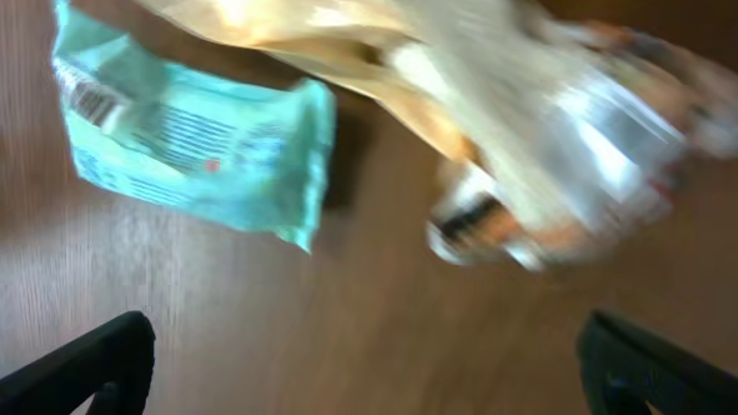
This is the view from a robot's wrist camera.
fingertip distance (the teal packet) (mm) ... 111
